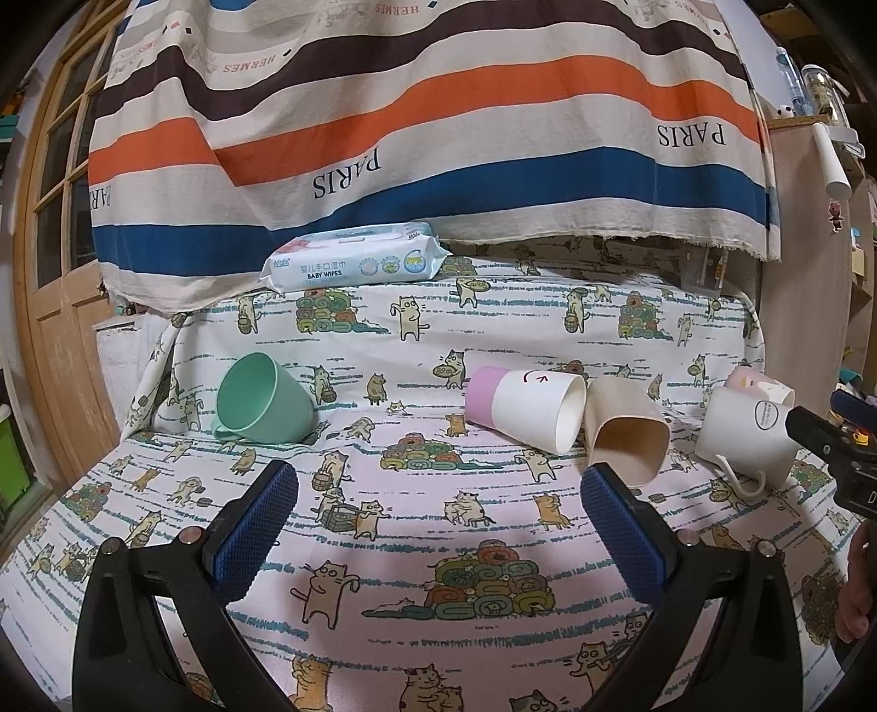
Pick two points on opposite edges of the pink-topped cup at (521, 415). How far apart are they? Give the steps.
True size ≈ 6.8 cm
Edges: (518, 441), (529, 370)
Size in pixels = √((529 - 518)² + (441 - 370)²) = 72 px
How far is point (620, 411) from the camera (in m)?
0.247
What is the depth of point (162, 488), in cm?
23.5
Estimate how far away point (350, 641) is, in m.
0.133
